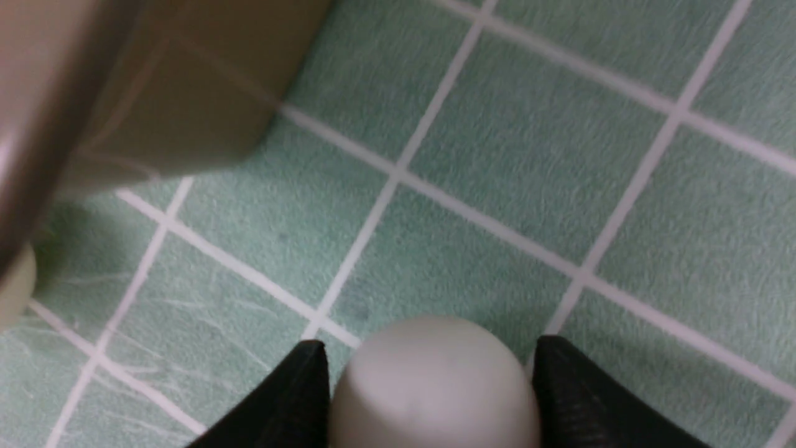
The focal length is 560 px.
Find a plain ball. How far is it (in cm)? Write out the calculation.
Pixel: (435, 392)
Edges: (339, 382), (529, 382)
Size in the image = 529 − 339 = 190 px
Actual size ≈ 3.4 cm
Depth = focal length × actual size / size in the image = 560 × 3.4 / 190 = 10.0 cm
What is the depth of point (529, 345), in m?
0.124
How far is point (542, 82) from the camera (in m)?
0.127
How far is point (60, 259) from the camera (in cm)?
15.0
